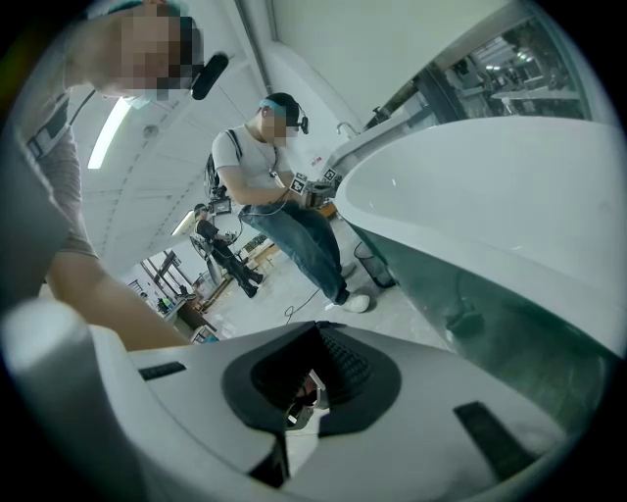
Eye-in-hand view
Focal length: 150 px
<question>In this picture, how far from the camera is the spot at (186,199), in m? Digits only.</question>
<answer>3.349</answer>
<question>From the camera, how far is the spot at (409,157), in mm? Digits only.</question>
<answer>470</answer>
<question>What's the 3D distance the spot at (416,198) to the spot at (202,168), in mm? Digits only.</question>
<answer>4356</answer>
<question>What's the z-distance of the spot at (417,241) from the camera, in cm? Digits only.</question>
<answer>13.2</answer>
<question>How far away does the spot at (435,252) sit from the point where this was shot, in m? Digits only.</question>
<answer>0.112</answer>
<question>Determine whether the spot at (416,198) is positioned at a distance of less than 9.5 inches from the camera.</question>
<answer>nope</answer>
